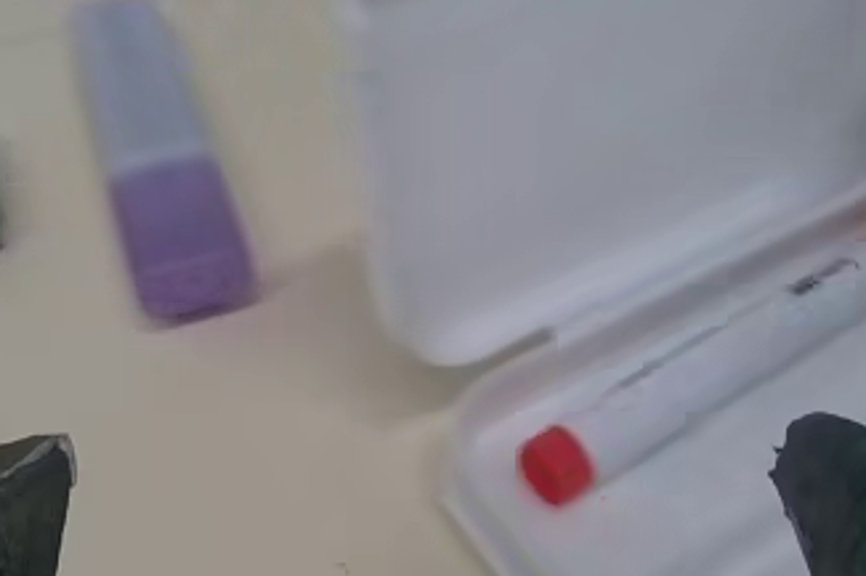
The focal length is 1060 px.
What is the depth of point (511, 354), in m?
0.22
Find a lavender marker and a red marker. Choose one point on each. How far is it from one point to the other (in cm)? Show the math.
Lavender marker: at (181, 237), depth: about 22.6 cm
Red marker: at (731, 357), depth: about 21.2 cm
Gap across the image: about 11.6 cm
Depth gap = 22.6 - 21.2 = 1.4 cm
Straight-line distance = sqrt(gap across the image^2 + depth gap^2) = sqrt(11.6^2 + 1.4^2) = 11.7 cm
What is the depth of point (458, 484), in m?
0.20
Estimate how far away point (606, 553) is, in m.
0.19
